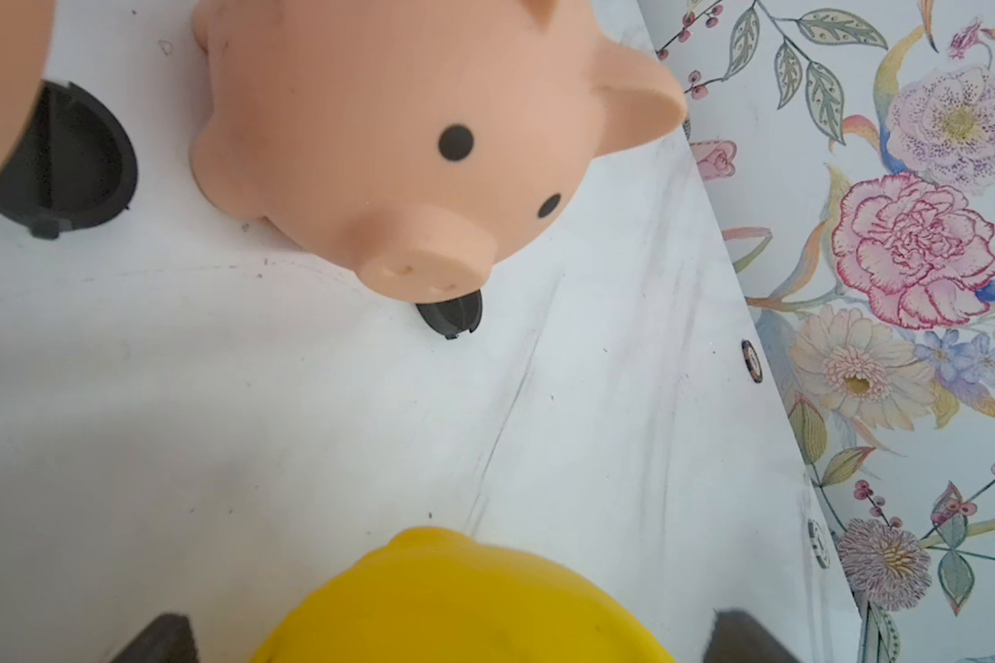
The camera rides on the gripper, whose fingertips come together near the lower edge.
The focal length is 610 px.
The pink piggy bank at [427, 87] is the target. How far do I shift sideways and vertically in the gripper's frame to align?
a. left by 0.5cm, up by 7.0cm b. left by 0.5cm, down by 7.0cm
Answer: a.
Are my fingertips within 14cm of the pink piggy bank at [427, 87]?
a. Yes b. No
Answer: a.
